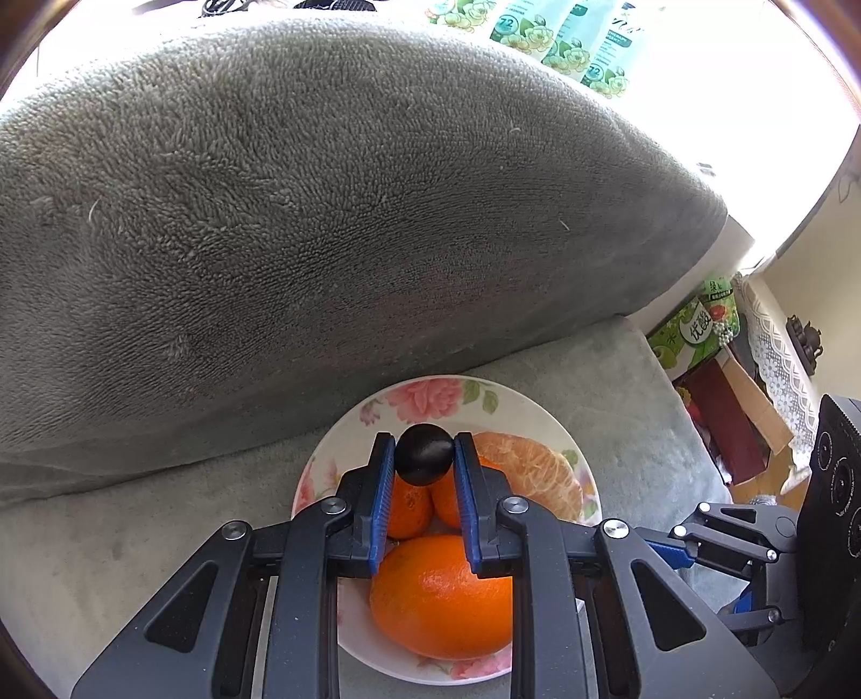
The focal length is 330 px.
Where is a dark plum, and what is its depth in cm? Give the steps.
Location: (424, 455)
Edge pixels: (412, 485), (435, 424)
Size in pixels = sqrt((435 - 412)^2 + (485 - 424)^2) = 65 px
True size ≈ 2.4 cm
Depth = focal length * true size / size in pixels = 330 * 2.4 / 65 = 12.2 cm
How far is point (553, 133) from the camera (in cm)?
8.1
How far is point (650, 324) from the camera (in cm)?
59.0
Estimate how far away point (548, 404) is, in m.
0.24
